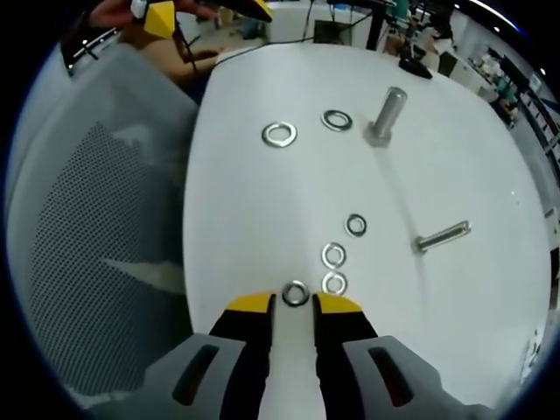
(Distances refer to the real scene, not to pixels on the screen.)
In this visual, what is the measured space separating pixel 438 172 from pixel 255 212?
0.21 meters

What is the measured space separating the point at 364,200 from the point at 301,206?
2.16 inches

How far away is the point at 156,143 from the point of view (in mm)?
168

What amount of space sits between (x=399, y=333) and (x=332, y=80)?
0.32 meters

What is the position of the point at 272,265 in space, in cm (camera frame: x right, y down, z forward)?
(-1.0, 3.8, 13.2)

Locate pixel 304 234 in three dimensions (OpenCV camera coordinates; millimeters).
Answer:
(14, 16, 140)

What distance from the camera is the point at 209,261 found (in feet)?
0.44

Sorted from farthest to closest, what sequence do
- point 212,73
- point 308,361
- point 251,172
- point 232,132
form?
point 212,73 > point 232,132 > point 251,172 > point 308,361

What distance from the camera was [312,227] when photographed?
0.14 meters

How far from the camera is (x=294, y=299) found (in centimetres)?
12.2

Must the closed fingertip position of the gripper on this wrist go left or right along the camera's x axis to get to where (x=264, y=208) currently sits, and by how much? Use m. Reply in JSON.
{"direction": "left", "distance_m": 0.021}

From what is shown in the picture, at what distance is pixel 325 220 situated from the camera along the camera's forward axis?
0.14m

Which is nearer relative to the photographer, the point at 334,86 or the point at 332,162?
the point at 332,162

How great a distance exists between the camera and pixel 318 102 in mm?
199

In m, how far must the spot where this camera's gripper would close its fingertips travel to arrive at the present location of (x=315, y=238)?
0.05

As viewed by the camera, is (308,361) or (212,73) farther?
(212,73)

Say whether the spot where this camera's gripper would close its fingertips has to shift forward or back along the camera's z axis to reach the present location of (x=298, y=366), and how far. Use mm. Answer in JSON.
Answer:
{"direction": "back", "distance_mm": 23}

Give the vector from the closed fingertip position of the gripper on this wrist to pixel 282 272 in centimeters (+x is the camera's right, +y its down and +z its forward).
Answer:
(-0.7, -1.9, 0.4)

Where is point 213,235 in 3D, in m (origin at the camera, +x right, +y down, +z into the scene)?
(-0.059, 0.018, 0.141)

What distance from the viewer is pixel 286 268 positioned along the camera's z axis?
13.1 cm

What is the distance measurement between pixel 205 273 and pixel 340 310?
0.10m

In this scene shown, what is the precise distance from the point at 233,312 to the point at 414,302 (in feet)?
0.46

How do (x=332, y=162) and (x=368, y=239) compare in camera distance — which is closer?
(x=368, y=239)

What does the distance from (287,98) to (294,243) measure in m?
0.18

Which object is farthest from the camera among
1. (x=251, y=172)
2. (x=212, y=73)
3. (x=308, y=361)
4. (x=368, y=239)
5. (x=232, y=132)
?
(x=212, y=73)

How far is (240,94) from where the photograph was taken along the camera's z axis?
0.21 meters

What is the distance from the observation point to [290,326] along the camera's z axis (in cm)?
11.5
